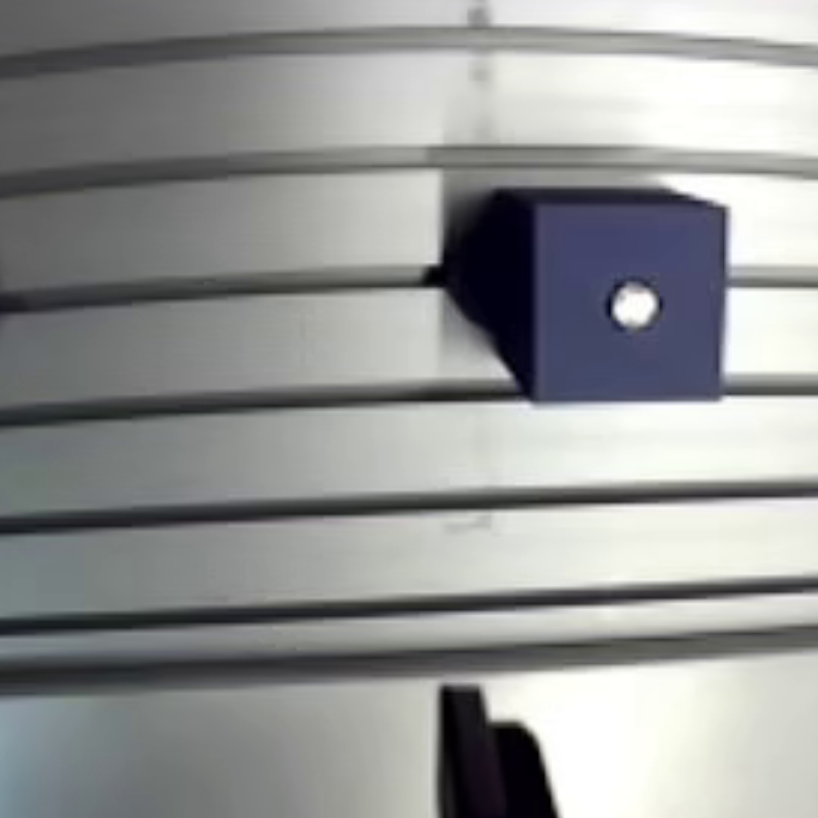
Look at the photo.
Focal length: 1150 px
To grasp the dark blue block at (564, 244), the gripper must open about 7.8 cm.
